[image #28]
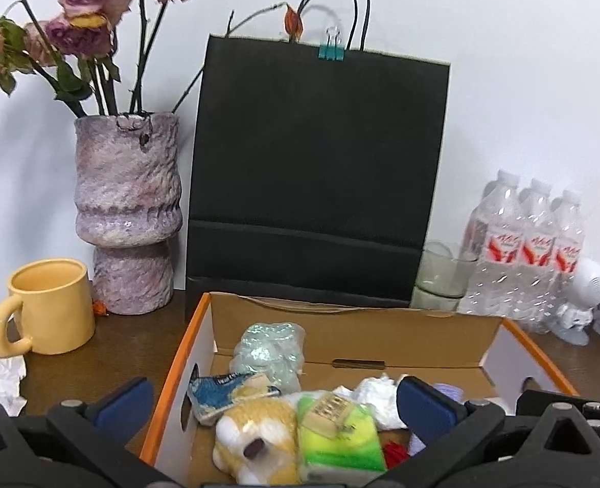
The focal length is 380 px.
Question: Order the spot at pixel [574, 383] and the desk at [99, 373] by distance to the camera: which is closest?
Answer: desk at [99, 373]

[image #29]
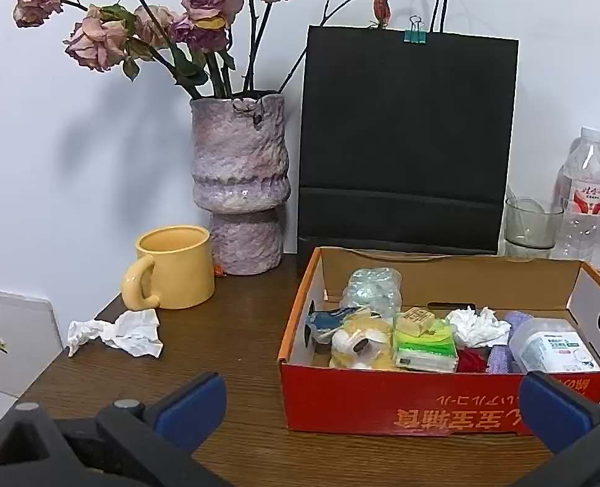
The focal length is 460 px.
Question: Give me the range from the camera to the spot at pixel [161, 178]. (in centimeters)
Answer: 74.2

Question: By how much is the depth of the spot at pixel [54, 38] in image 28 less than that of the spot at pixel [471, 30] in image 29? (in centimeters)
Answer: 31.3

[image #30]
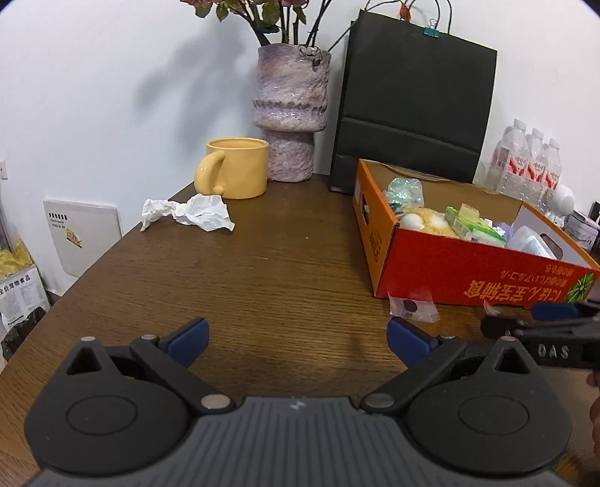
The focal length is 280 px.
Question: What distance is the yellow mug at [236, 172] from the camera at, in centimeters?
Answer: 37.6

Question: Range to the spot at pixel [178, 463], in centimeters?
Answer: 3.6

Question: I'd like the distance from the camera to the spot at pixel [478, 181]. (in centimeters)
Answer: 48.3

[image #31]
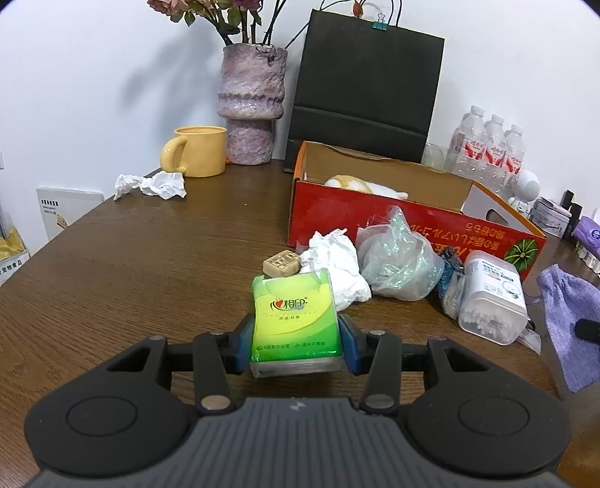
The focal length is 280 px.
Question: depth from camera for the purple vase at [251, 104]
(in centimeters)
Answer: 45.5

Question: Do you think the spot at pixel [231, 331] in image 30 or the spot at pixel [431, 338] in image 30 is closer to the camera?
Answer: spot at pixel [431, 338] in image 30

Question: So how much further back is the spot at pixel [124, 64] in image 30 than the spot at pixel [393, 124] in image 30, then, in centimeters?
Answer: 6.7

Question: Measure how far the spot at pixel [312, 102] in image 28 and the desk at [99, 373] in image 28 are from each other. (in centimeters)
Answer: 34.7

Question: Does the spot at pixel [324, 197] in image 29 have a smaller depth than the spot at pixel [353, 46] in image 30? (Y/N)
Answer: N

